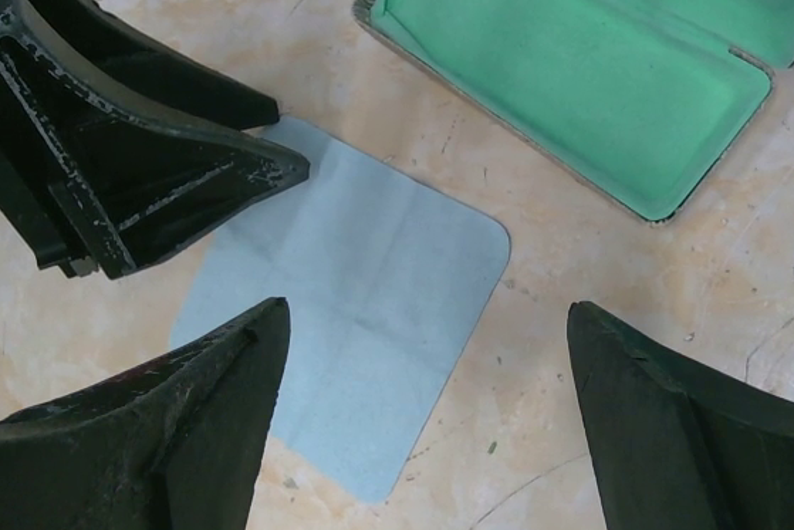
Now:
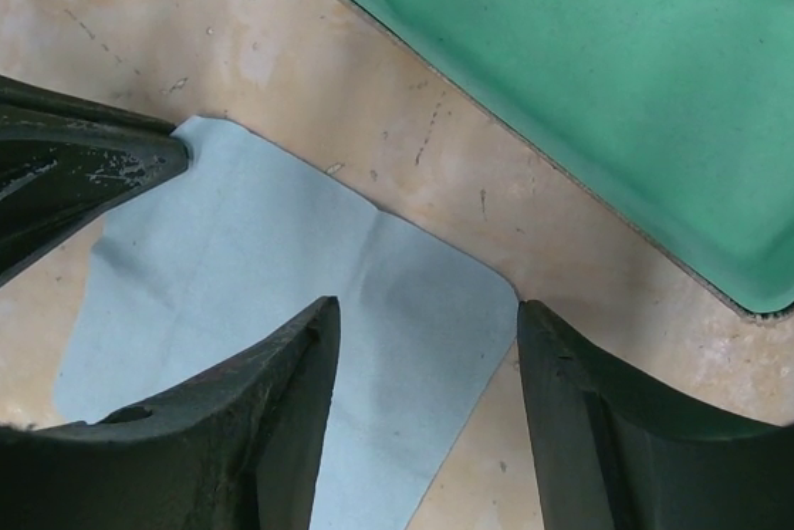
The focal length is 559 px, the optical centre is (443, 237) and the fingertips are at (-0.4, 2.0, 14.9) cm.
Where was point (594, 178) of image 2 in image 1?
[558, 153]
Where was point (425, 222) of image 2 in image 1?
[447, 190]
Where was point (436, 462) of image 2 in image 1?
[452, 361]
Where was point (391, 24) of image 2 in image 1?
[430, 63]
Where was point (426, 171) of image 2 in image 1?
[448, 157]
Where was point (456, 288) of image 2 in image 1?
[467, 233]
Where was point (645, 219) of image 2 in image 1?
[589, 176]
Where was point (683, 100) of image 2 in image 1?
[607, 103]
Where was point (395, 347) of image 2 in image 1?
[425, 278]
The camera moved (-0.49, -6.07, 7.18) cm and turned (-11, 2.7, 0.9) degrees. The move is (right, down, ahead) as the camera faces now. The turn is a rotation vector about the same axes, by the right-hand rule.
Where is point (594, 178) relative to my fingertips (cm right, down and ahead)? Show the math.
In image 1: (558, 153)
Lens distortion: small
Corrected for the turn = (558, 153) rotated by (11, -2.7, -0.9) degrees = (533, 38)
Shift in y = 38 - 178 = -140 px
Pixels from centre = 38 - 237 = -199 px
Depth = (focal length * move down - pixels from centre * move ahead) / shift = (559 * (-6.07) - (-199) * 7.18) / (-140) = (-3393.13 - (-1428.82)) / (-140) = -1964.31 / (-140) = 14.0 cm
Right of the camera = (x - centre x) * depth / focal length = (594 - 443) * 14.0 / 559 = 3.8 cm
Down from the camera = (y - centre y) * depth / focal length = (178 - 237) * 14.0 / 559 = -1.5 cm
Offset = (right, down, depth) - fingertips = (3.8, -1.5, 14.0) - (-0.4, 2.0, 14.9) = (4.2, -3.5, -0.9) cm
Between the fingers? no
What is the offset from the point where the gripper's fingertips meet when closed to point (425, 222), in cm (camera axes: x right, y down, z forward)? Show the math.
In image 1: (447, 190)
Lens distortion: small
Corrected for the turn = (447, 190) rotated by (11, -2.7, -0.9) degrees = (419, 79)
Shift in y = 79 - 222 = -143 px
Pixels from centre = 79 - 237 = -158 px
Depth = (focal length * move down - pixels from centre * move ahead) / shift = (559 * (-6.07) - (-158) * 7.18) / (-143) = (-3393.13 - (-1134.44)) / (-143) = -2258.69 / (-143) = 15.8 cm
Right of the camera = (x - centre x) * depth / focal length = (425 - 443) * 15.8 / 559 = -0.5 cm
Down from the camera = (y - centre y) * depth / focal length = (222 - 237) * 15.8 / 559 = -0.4 cm
Offset = (right, down, depth) - fingertips = (-0.5, -0.4, 15.8) - (-0.4, 2.0, 14.9) = (-0.1, -2.4, 0.9) cm
Between the fingers? no
